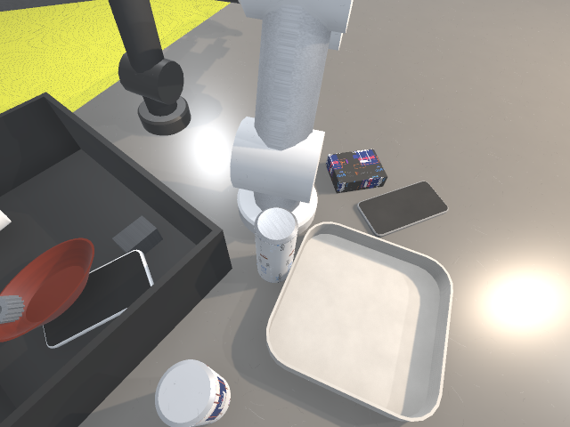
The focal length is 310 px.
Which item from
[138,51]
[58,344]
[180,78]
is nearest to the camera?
[58,344]

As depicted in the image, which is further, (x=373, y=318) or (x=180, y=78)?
(x=180, y=78)

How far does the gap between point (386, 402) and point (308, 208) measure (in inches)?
11.21

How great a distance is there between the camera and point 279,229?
1.193 ft

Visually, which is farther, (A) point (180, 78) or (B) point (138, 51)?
(A) point (180, 78)

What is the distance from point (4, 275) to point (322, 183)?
519mm

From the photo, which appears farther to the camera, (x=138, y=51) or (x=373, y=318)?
(x=138, y=51)

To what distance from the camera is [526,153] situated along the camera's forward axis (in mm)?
644

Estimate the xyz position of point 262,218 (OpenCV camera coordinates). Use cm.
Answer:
(-2.7, 0.6, 37.1)

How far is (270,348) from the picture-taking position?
0.383 meters

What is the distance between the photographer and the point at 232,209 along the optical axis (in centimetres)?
53.5

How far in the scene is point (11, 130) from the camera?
0.484 meters

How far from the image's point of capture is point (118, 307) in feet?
1.290

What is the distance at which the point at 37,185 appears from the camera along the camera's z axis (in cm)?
54.1

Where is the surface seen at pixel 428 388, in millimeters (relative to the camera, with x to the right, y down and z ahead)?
(184, 224, 394)

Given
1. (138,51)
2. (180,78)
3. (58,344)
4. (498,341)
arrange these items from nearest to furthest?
(58,344) < (498,341) < (138,51) < (180,78)

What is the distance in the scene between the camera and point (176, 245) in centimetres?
48.9

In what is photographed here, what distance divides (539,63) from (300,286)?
92.4 centimetres

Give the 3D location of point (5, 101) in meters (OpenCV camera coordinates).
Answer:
(-1.579, -0.632, 1.742)

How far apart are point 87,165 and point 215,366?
43.2 centimetres

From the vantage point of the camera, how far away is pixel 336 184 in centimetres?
55.7

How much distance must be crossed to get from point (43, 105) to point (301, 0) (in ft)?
1.495

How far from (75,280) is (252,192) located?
0.275 metres
